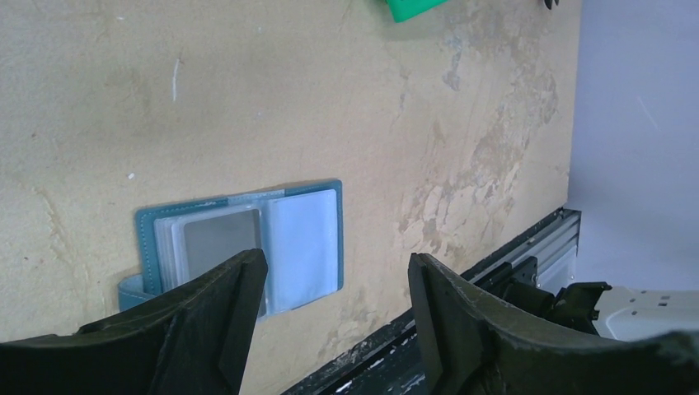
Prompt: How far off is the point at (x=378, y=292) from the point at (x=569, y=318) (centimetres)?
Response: 26.0 centimeters

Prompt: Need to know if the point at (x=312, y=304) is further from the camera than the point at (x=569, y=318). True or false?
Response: false

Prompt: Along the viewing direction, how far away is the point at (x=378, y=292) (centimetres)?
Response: 37.3 centimeters

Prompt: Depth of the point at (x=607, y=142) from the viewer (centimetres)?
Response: 63.1 centimeters

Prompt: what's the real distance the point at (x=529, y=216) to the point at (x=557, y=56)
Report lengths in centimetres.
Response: 25.2 centimeters

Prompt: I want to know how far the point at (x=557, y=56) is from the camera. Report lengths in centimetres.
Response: 54.5 centimeters

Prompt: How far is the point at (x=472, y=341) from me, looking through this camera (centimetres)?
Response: 7.4 centimeters

